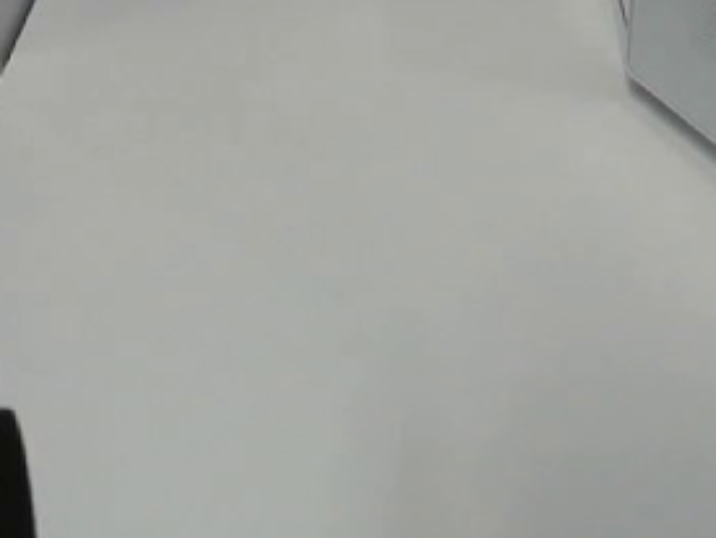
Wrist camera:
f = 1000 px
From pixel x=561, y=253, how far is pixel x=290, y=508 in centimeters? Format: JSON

{"result_cm": 16.6}

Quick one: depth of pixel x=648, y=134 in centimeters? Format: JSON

{"result_cm": 49.3}

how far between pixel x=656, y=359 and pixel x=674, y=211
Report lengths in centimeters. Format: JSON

{"result_cm": 8.4}

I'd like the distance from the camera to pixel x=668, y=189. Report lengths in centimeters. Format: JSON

{"result_cm": 46.9}

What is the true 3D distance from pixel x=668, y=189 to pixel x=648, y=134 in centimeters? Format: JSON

{"result_cm": 3.8}

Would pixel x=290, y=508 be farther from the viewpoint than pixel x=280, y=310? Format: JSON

{"result": false}

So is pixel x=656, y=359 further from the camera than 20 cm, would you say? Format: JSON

{"result": true}

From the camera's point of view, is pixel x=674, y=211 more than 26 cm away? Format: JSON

{"result": true}

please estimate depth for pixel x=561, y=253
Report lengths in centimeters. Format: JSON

{"result_cm": 45.4}

